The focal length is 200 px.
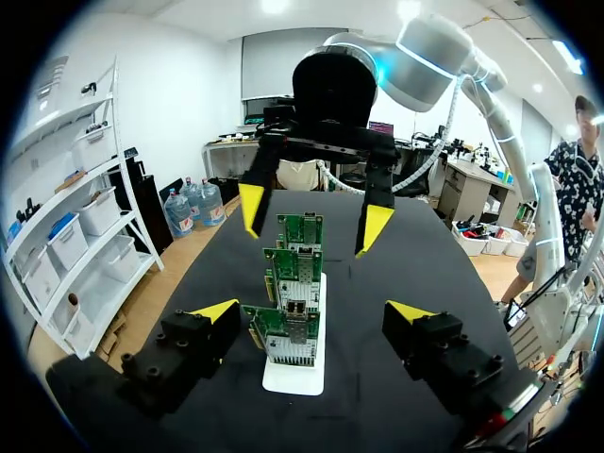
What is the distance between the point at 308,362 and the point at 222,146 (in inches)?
108.47

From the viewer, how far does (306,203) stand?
648 mm

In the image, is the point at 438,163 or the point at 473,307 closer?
the point at 473,307

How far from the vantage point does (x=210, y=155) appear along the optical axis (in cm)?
253.3

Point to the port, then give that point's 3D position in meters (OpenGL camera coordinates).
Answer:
(299, 308), at (-0.009, -0.057, -0.140)

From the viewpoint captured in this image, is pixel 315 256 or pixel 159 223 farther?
pixel 159 223

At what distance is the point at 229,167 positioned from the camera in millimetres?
3083

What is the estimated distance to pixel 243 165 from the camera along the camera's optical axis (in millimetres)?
3139

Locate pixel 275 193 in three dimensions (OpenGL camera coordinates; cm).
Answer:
(-13.4, 13.6, -71.8)

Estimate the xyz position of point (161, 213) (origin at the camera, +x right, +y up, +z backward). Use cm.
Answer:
(-139.0, 15.9, -146.4)

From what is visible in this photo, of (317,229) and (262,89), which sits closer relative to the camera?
(317,229)

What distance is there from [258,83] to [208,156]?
1.453 m

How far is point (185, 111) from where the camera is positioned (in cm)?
179.2

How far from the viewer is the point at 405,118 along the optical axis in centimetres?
236.9

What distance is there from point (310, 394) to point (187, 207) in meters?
1.998

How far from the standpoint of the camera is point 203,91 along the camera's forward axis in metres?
1.941

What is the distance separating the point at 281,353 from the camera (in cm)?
18.1

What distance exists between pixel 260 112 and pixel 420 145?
254.2cm
